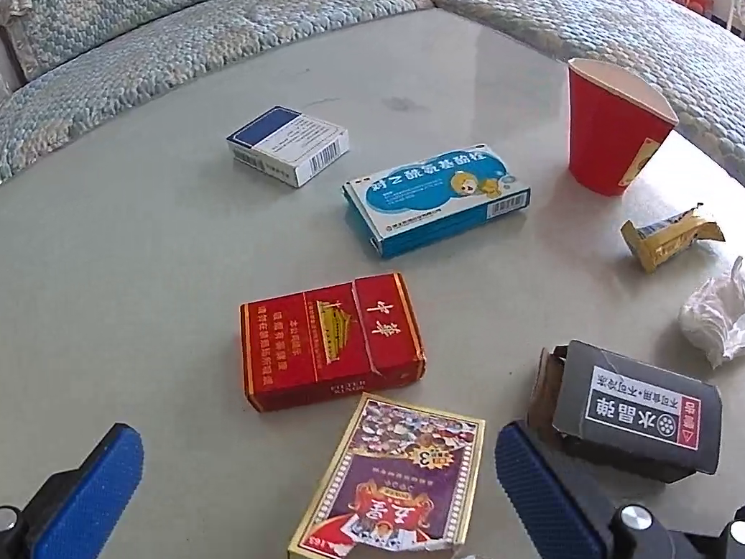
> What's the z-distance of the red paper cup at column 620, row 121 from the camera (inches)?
It's roughly 8.9 inches from the lens.
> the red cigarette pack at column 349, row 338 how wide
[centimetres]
It's about 5.8 centimetres across.
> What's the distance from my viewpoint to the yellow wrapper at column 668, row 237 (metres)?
The camera is 0.215 metres from the yellow wrapper at column 668, row 237.
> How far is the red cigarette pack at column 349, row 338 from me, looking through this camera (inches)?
Around 8.5 inches.
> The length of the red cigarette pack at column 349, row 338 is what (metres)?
0.088 metres, roughly.
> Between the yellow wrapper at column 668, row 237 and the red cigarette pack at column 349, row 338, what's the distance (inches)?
~8.6 inches
